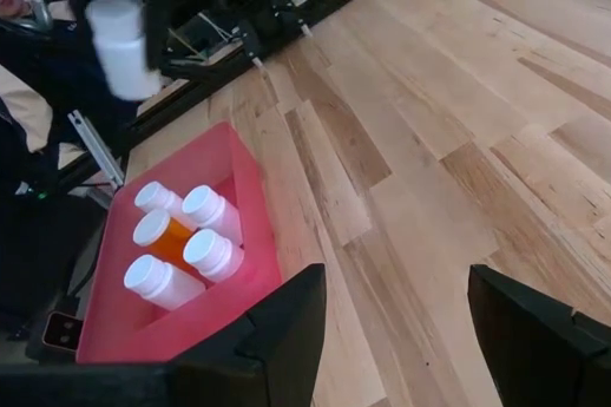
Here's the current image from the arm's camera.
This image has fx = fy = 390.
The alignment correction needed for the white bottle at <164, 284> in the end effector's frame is 20.4 cm to the left and 13.9 cm down.
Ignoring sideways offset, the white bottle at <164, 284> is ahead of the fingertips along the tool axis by 22.5 cm.
